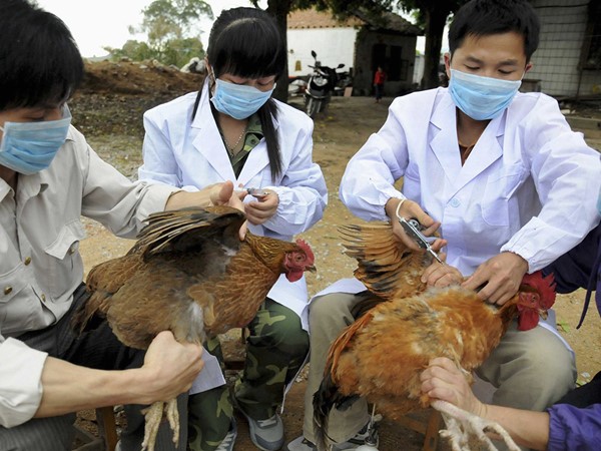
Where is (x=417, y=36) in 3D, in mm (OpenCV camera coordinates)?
(6816, -11028, 28500)

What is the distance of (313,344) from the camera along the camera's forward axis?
2555 mm

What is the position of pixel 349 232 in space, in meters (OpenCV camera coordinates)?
(0.27, 0.04, 2.67)

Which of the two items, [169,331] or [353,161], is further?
[353,161]

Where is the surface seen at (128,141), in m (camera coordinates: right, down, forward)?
(-3.57, -1.74, 10.15)

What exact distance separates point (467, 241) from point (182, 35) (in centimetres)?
3979

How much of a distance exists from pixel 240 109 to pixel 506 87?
1425 millimetres

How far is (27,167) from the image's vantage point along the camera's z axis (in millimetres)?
1888

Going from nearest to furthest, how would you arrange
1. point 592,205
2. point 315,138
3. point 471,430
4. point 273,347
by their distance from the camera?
point 471,430
point 592,205
point 273,347
point 315,138

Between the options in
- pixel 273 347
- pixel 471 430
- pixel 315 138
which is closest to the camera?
pixel 471 430

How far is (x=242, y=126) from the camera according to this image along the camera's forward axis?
307 centimetres

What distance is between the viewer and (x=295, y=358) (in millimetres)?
2656

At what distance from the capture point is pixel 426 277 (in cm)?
233

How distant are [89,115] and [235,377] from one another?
37.5 ft

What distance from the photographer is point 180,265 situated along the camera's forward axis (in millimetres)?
2164

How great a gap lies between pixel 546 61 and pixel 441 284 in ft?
52.1

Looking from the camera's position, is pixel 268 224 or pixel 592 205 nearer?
pixel 592 205

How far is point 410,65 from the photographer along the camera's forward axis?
28.8 metres

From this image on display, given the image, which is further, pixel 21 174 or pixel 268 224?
pixel 268 224

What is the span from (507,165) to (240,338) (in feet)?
7.58

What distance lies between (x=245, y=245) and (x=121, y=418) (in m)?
1.49

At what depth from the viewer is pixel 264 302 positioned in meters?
2.69

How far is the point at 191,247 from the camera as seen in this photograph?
2.16 m
